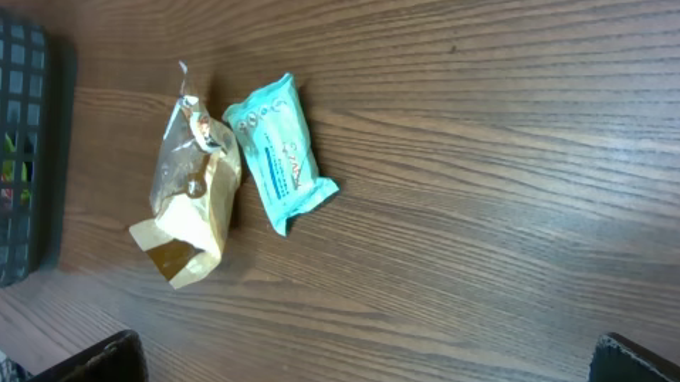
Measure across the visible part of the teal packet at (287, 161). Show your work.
Actual span ≈ 12.0 cm
Opposite edges: (255, 91), (309, 210)
Span in pixels = √((309 − 255)² + (210 − 91)²) = 131 px
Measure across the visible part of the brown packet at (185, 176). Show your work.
Actual span ≈ 7.1 cm
Opposite edges: (157, 168), (234, 192)
Span in pixels = √((234 − 157)² + (192 − 168)²) = 81 px
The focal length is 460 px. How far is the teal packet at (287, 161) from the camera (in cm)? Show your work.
Depth = focal length × actual span ÷ span in pixels = 460 × 12.0 ÷ 131 = 42.1 cm
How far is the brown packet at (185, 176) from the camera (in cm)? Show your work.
Depth = focal length × actual span ÷ span in pixels = 460 × 7.1 ÷ 81 = 40.3 cm
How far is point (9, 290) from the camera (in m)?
0.722
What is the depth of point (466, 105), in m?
0.352
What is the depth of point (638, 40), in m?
0.295
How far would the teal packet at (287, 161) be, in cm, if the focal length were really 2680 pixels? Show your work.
Depth = focal length × actual span ÷ span in pixels = 2680 × 12.0 ÷ 131 = 245.5 cm
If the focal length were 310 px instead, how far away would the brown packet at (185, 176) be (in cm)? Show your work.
Depth = focal length × actual span ÷ span in pixels = 310 × 7.1 ÷ 81 = 27.2 cm
